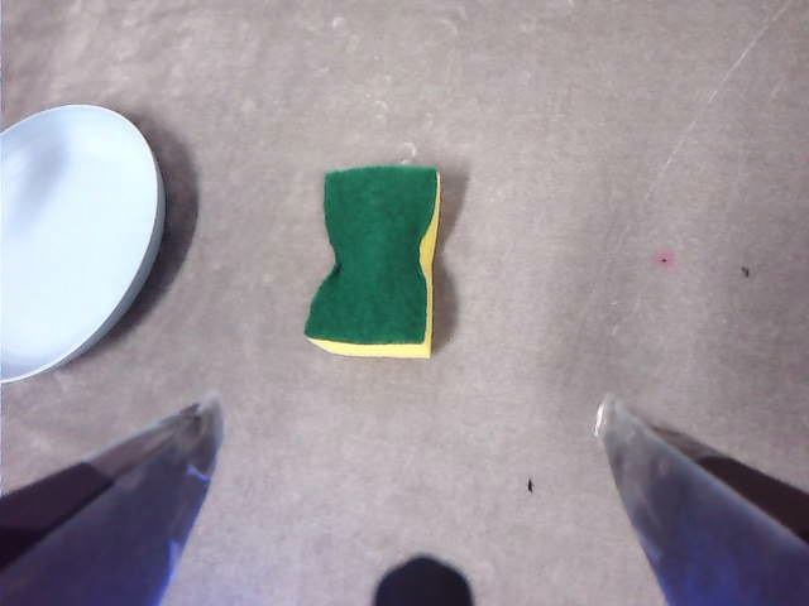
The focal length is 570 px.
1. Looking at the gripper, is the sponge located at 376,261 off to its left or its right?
Left.
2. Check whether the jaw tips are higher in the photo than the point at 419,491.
Yes.
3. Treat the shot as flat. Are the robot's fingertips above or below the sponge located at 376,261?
Below.
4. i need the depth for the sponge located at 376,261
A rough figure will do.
About 30 cm.
